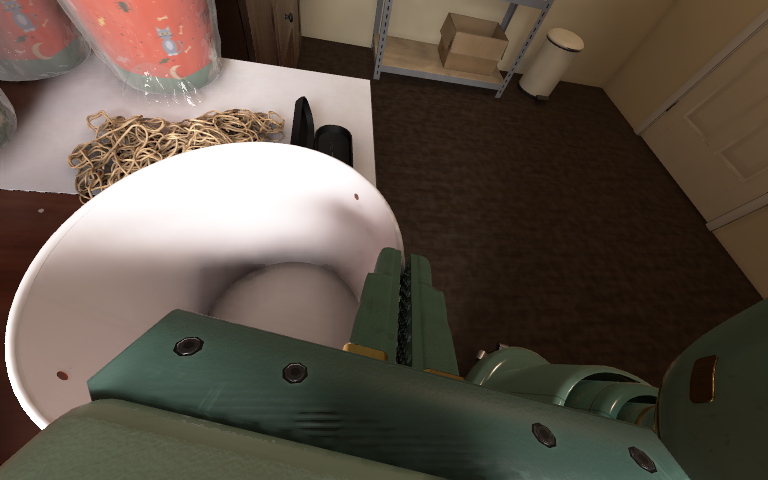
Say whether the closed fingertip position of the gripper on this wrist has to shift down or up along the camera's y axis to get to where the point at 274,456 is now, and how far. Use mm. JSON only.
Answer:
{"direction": "down", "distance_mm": 17}

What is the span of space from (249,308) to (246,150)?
142 mm

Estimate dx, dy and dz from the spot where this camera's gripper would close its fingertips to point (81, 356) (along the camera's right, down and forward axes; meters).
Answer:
(-0.155, 0.042, -0.013)

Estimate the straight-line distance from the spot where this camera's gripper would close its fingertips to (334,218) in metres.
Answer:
0.099

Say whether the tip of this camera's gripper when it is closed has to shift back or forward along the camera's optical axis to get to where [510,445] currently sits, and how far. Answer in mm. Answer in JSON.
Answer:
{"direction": "back", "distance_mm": 99}

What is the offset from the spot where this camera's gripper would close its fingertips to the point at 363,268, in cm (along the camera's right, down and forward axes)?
(-2.6, 0.9, 8.4)

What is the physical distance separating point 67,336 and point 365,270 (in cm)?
16.8

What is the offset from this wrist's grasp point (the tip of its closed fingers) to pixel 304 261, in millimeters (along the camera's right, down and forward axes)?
(-90, 7, 140)

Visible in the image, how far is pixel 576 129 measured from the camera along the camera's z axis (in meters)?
2.008

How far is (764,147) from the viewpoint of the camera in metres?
1.508

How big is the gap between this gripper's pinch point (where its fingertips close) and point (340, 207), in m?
0.089

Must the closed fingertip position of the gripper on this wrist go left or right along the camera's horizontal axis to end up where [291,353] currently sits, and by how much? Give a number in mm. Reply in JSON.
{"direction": "left", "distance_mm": 28}

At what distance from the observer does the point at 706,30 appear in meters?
1.762

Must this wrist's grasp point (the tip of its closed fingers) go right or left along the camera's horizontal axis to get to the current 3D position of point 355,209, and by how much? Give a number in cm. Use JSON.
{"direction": "left", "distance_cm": 3.0}

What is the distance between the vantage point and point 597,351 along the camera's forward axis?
3.780 ft

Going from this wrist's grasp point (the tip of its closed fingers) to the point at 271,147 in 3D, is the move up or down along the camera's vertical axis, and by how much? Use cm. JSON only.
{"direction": "up", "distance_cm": 7.8}

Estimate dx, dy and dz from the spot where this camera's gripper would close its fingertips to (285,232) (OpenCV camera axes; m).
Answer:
(-0.098, -0.021, 0.109)

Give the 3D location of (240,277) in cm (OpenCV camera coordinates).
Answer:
(-13.8, 3.6, 27.6)

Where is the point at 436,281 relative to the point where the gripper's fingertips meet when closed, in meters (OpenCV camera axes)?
(0.207, 0.156, 1.029)

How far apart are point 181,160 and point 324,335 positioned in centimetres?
17.0
